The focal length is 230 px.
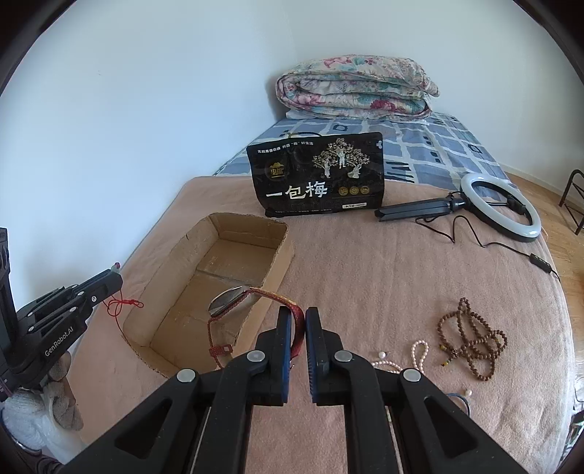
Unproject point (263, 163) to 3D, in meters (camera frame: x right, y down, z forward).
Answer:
(-0.054, -0.159, 0.371)

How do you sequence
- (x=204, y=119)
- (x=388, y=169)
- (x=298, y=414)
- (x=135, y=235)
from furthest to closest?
(x=204, y=119)
(x=388, y=169)
(x=135, y=235)
(x=298, y=414)

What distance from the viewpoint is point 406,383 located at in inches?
2.46

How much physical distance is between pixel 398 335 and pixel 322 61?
41.71 inches

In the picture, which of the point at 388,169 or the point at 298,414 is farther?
the point at 388,169

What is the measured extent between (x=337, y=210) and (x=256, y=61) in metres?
0.866

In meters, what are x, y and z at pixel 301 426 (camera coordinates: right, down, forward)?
(0.008, 0.192, 0.194)

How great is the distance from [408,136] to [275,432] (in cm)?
93.6

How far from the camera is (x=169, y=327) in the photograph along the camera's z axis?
295 mm

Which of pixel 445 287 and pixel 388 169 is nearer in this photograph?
pixel 445 287

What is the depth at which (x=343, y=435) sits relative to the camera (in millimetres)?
180

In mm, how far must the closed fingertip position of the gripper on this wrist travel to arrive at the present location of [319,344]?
42

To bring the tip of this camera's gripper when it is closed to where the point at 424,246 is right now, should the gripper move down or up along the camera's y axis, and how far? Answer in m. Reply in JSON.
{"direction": "up", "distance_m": 0.048}

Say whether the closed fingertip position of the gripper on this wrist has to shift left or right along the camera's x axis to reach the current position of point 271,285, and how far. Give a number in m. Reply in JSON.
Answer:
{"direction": "left", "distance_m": 0.030}

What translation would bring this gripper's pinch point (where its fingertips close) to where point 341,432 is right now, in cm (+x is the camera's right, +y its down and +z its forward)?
(5.0, 15.9, 5.5)

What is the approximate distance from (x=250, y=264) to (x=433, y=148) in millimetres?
731

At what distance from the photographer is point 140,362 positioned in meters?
0.264

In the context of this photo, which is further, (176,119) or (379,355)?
(176,119)

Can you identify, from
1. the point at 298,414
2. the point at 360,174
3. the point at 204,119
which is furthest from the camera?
the point at 204,119

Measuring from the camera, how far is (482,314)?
231 millimetres

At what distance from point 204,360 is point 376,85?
43.25 inches

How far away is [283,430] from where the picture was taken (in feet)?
0.635

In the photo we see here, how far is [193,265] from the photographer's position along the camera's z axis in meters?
0.366

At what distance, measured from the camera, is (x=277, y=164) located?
0.371 meters

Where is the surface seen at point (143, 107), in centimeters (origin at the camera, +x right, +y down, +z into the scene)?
(-37.6, -36.5, 37.5)

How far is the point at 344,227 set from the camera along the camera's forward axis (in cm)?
39.2

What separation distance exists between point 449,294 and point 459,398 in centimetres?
15.2
